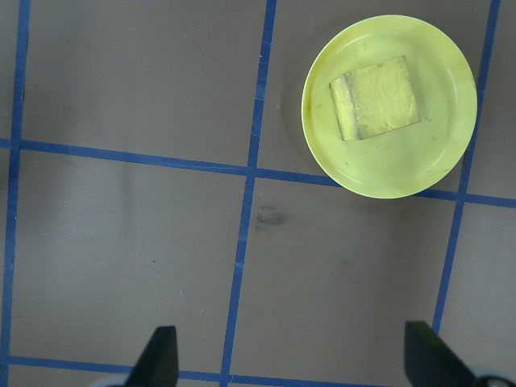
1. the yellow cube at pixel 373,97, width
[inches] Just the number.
2.8
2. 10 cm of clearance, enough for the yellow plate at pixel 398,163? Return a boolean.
false
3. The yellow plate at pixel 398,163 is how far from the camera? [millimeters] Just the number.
404
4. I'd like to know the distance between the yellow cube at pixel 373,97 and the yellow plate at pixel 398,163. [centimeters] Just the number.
9.9
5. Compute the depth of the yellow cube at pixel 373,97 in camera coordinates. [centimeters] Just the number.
33.5
